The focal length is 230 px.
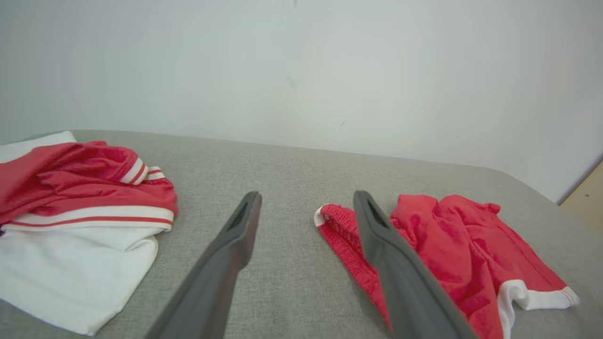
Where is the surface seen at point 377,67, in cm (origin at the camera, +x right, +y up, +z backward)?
(19.4, 24.2, -58.1)

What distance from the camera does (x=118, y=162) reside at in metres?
0.222

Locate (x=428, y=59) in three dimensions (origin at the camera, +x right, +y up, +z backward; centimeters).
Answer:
(33.3, 27.1, -59.2)

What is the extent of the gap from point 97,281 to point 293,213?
17.3 cm

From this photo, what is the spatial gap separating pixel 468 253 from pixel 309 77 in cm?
48.0

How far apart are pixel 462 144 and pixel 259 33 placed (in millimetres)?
723

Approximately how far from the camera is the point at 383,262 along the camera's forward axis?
7.3 centimetres

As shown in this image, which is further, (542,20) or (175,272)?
(542,20)

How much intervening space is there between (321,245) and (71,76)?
625mm

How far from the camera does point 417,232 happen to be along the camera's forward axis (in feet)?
0.715

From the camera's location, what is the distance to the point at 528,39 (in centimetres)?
61.3

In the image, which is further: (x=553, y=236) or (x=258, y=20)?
(x=258, y=20)

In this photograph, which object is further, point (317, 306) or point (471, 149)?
point (471, 149)

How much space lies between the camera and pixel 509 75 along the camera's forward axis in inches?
26.08

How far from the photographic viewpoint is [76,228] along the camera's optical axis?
6.99 inches

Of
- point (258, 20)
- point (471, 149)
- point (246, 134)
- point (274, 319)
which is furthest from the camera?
point (471, 149)

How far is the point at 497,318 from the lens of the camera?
0.163 meters

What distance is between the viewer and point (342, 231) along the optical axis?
8.95 inches

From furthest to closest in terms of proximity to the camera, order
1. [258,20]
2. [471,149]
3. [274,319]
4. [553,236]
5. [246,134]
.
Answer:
[471,149]
[246,134]
[258,20]
[553,236]
[274,319]

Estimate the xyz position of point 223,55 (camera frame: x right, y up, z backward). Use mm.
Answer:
(-168, 236, -505)

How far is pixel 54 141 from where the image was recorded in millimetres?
283

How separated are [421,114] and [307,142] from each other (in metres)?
0.345

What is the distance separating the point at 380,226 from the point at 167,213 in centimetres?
19.3
